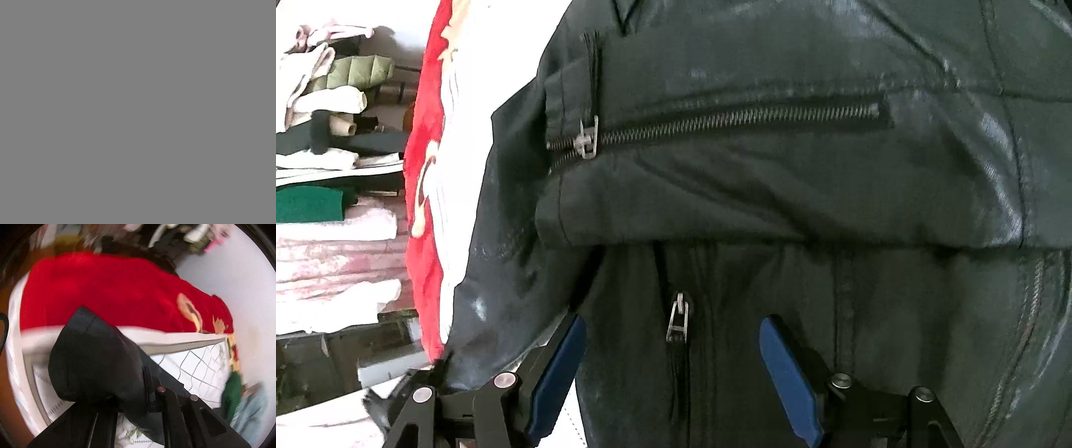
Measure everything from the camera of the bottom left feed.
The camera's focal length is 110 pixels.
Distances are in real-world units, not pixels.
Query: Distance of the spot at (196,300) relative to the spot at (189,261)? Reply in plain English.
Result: Between the spot at (189,261) and the spot at (196,300), the distance is 143.8 cm.
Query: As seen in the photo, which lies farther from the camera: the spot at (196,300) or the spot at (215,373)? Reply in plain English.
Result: Depth comparison of the spot at (196,300) and the spot at (215,373): the farther is the spot at (196,300).
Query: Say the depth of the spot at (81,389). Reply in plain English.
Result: The depth of the spot at (81,389) is 7.1 cm.
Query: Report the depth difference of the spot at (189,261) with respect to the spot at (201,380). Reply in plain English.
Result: The distance from the camera to the spot at (189,261) minus the distance to the spot at (201,380) comes out to 90.6 cm.
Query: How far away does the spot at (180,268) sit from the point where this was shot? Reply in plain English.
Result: The spot at (180,268) lies at roughly 138.3 cm from the camera.
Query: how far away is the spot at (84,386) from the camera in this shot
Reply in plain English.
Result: The range from the camera to the spot at (84,386) is 7.2 cm.
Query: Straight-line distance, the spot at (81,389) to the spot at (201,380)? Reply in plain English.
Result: The spot at (201,380) lies at a distance from the spot at (81,389) of about 34.5 cm.
